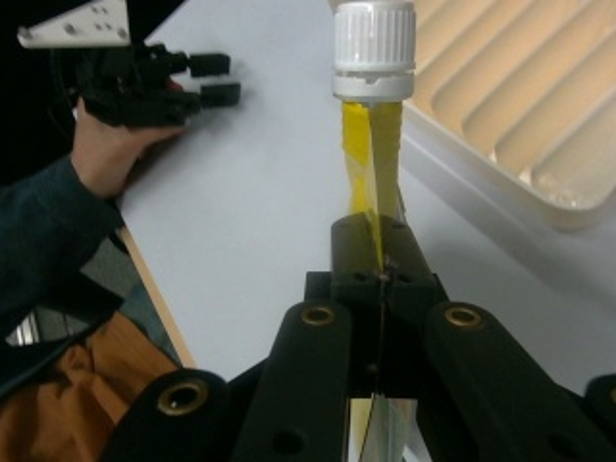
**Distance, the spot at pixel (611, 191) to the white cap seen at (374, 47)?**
about 0.171 m

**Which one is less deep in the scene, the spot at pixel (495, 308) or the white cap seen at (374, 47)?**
the white cap seen at (374, 47)

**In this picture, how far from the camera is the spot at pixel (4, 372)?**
about 0.439 m

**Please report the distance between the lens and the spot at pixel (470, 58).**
about 0.272 m

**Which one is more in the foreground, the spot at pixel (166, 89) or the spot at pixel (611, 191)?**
the spot at pixel (611, 191)

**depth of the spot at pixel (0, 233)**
about 0.412 m

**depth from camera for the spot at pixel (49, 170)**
about 0.420 m

